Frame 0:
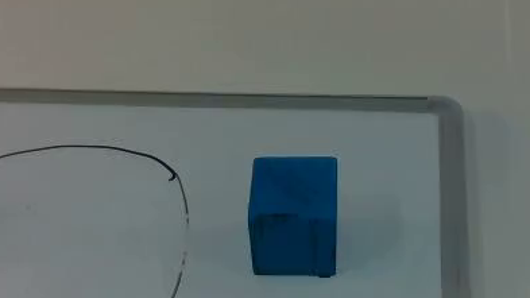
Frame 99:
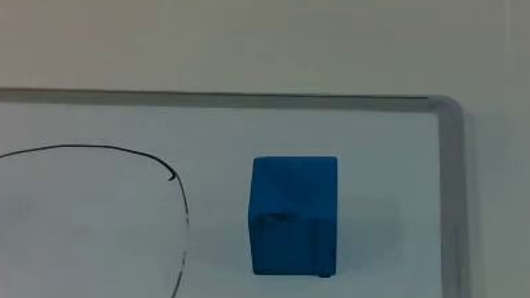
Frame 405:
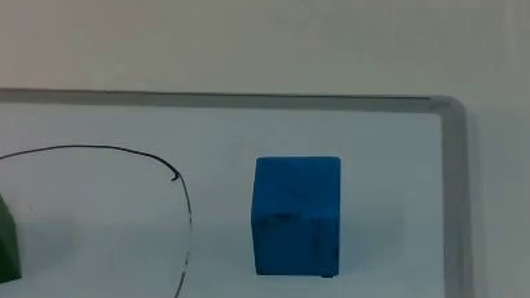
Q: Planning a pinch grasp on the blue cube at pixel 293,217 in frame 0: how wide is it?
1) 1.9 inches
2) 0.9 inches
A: 1
